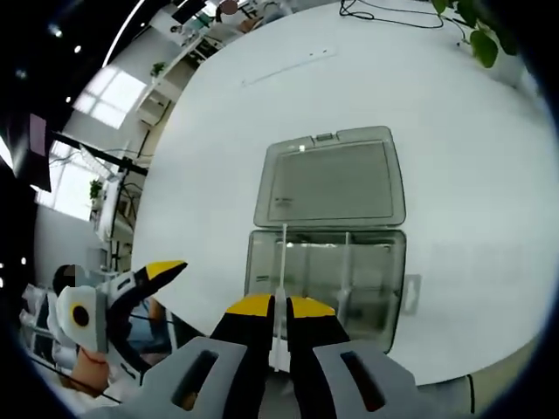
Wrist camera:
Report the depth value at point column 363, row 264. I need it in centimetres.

17.9

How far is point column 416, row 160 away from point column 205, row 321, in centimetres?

40.6

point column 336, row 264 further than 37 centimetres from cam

No

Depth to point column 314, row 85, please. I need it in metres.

0.278

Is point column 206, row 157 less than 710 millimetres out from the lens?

Yes

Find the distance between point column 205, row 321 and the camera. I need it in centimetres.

27.2

